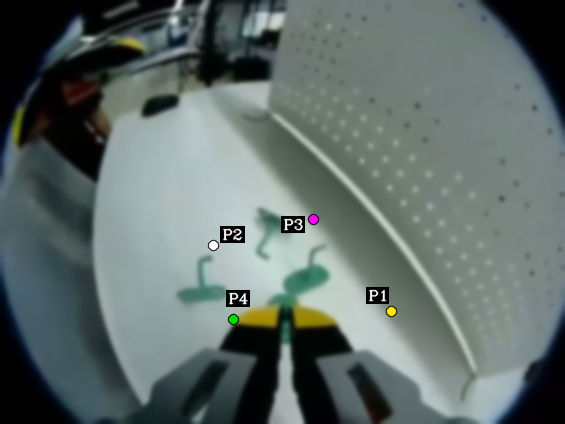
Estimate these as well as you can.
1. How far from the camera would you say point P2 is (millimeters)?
178 millimetres.
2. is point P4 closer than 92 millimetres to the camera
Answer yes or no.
No.
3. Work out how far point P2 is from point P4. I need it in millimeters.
76 millimetres.
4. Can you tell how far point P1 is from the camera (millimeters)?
168 millimetres.
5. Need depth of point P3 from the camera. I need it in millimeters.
218 millimetres.
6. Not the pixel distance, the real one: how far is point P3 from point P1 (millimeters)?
145 millimetres.
